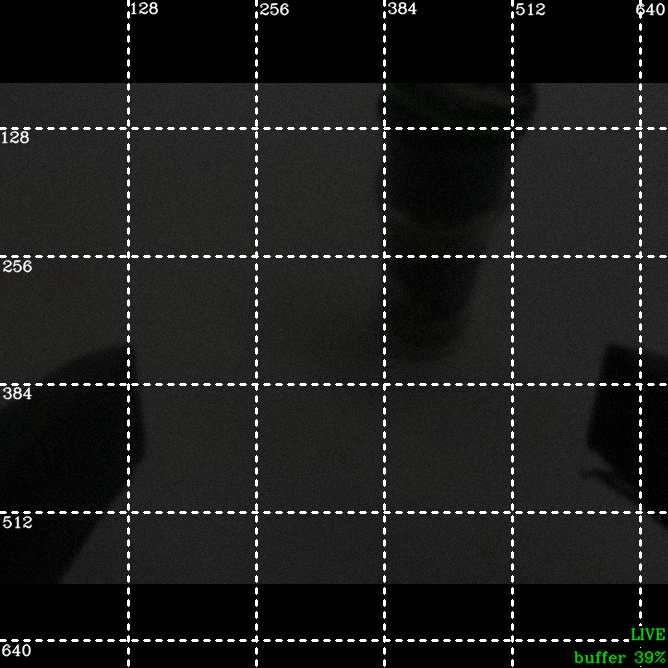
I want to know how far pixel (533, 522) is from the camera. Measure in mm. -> Around 162 mm.
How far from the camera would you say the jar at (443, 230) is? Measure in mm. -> Approximately 136 mm.
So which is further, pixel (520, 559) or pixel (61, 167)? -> Probably pixel (61, 167).
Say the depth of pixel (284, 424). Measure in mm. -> It's 189 mm away.
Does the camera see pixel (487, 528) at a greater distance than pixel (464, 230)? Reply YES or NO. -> YES
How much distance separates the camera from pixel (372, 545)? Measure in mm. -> Maybe 161 mm.
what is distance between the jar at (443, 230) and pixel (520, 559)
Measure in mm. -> My estimate is 114 mm.
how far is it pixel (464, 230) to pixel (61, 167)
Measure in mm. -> Approximately 287 mm.
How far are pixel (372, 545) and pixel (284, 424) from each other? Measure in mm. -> About 58 mm.
